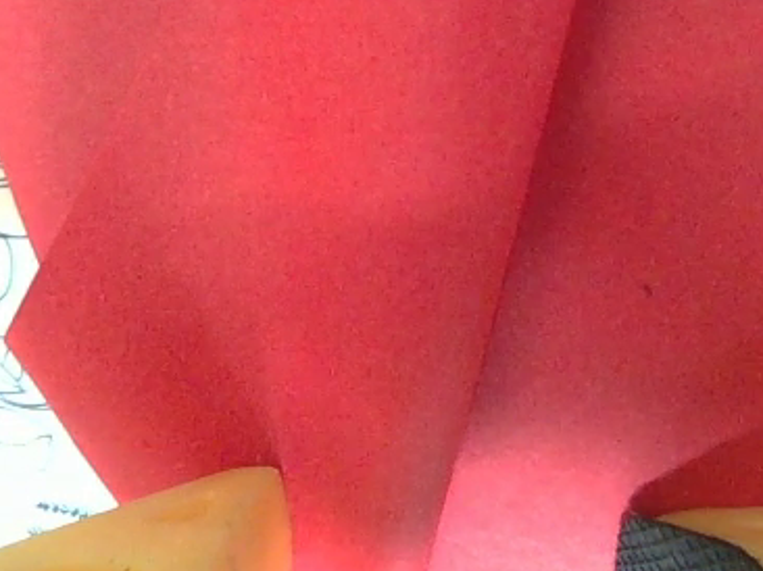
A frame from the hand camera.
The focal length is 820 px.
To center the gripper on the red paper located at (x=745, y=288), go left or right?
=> right
